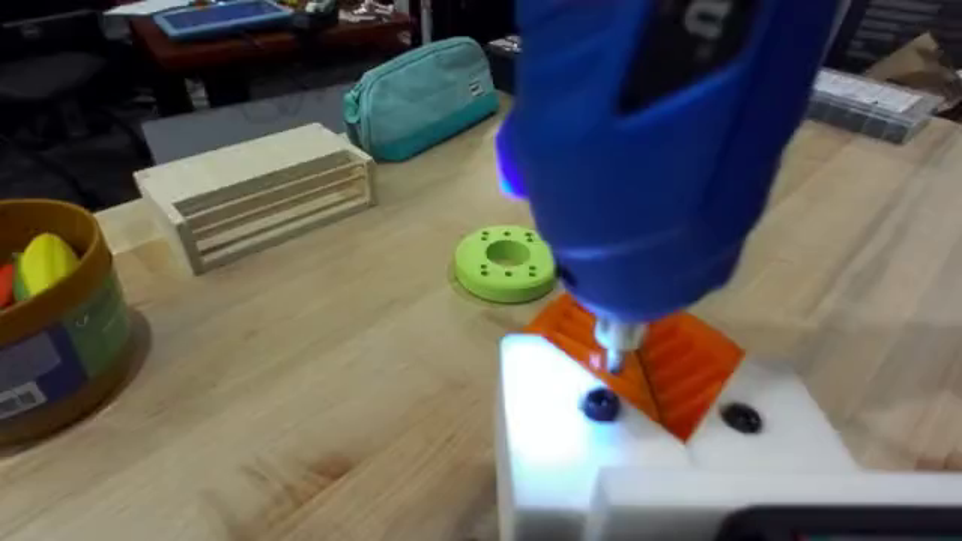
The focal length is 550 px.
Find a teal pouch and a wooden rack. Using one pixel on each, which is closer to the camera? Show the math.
Teal pouch: pixel (421, 92), depth ~ 63.9 cm
Wooden rack: pixel (254, 190), depth ~ 49.1 cm
Compare the depths: 49.1 < 63.9
Closer to the camera: wooden rack
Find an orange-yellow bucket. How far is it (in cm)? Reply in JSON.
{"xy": [60, 338], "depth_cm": 30.6}
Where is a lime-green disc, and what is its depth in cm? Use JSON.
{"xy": [505, 263], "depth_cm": 47.7}
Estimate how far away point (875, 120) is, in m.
0.705
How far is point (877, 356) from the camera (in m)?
0.403
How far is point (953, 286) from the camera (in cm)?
47.3
